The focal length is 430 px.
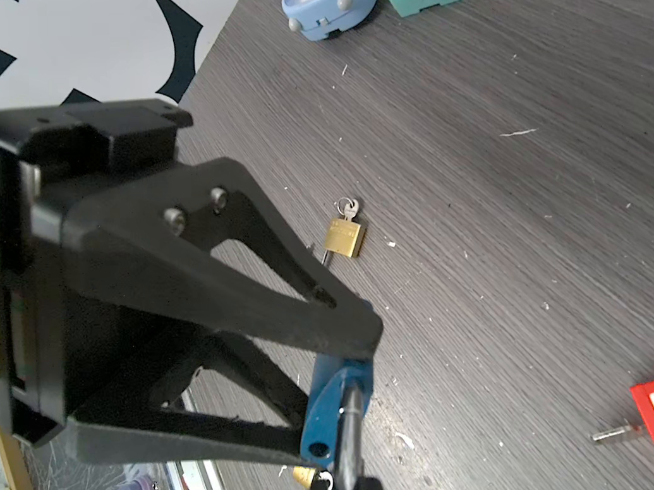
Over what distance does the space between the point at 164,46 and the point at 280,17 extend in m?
0.217

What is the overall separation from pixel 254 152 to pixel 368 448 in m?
0.307

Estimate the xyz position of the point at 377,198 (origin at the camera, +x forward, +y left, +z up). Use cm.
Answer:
(35.4, -4.2, 3.6)

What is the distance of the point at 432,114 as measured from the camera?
1.107 feet

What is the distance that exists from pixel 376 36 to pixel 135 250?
35.6 centimetres

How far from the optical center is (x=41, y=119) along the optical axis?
108 millimetres

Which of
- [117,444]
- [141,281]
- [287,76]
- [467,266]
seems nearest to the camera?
[141,281]

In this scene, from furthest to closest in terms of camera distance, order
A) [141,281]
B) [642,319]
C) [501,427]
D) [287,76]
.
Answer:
[287,76] > [501,427] > [642,319] > [141,281]

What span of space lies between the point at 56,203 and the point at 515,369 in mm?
250

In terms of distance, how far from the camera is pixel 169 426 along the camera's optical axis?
0.128m

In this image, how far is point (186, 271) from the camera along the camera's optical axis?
0.104 metres

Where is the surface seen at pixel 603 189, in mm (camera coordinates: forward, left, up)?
(249, -167, 31)

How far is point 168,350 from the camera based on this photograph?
0.501ft

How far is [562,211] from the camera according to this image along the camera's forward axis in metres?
0.260

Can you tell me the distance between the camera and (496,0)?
1.065 ft

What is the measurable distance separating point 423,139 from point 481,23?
9.3cm

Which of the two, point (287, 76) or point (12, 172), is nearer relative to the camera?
point (12, 172)

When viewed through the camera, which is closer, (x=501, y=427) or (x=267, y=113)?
(x=501, y=427)

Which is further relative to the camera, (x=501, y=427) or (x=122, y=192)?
(x=501, y=427)

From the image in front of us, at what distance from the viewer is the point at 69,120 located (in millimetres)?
113

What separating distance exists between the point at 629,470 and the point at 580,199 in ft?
0.471

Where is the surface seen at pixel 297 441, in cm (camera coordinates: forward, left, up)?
(13.4, 0.9, -5.8)

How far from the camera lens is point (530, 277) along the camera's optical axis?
263 millimetres
